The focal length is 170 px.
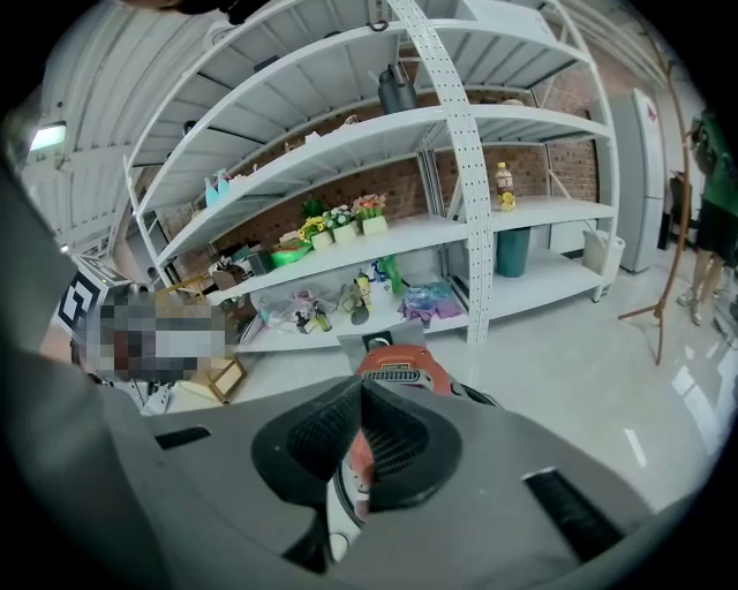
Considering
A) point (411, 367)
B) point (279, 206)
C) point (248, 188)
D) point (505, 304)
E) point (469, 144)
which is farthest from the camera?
point (279, 206)

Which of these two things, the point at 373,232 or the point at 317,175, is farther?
the point at 317,175

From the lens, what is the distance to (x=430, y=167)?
0.906 m

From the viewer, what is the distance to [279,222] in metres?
1.274

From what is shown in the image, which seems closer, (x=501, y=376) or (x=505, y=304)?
(x=501, y=376)

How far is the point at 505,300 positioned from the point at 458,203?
1.768 ft

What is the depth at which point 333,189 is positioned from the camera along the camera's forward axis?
1.113m

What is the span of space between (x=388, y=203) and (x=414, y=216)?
8.46 inches

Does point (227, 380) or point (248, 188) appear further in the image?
point (227, 380)

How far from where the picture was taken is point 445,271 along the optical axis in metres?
1.211

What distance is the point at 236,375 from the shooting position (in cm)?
103.2

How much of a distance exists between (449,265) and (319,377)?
114.6 centimetres

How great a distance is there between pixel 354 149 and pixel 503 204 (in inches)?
26.74

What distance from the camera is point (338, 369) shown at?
95.4cm

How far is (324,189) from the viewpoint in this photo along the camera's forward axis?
1119mm

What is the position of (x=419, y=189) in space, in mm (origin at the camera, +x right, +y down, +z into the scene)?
(378, -717, 1059)

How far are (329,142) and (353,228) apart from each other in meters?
0.459

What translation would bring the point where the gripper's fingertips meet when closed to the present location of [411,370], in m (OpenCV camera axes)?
(0.095, 0.090, 0.198)

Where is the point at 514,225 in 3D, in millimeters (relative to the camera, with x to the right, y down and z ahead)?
(589, -269, 528)

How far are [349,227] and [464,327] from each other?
0.846 metres

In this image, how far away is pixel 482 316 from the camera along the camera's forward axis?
733 millimetres

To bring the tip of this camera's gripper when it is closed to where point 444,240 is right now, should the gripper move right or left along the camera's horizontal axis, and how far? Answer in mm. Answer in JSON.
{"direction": "right", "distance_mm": 305}

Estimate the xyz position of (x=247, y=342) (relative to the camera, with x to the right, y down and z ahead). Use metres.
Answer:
(-0.846, 0.355, 1.104)

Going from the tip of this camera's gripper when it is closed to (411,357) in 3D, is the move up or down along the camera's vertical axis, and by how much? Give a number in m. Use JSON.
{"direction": "down", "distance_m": 0.089}

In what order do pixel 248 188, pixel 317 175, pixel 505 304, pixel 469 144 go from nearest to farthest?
pixel 469 144
pixel 248 188
pixel 505 304
pixel 317 175

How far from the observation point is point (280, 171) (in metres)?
0.524

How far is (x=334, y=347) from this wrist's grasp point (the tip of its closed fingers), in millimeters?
1066
